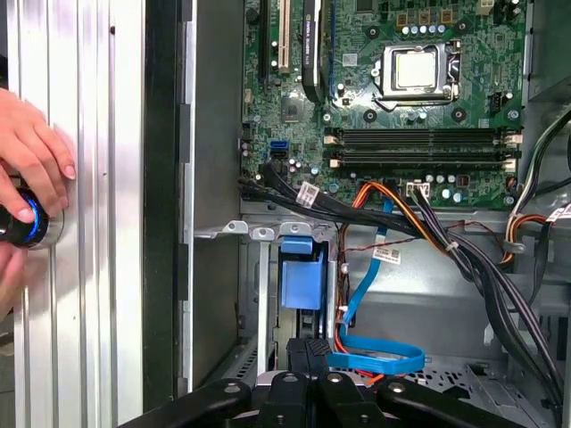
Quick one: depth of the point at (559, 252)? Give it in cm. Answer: 23 cm
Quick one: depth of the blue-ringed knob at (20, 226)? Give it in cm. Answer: 37 cm
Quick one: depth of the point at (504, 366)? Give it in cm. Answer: 32 cm
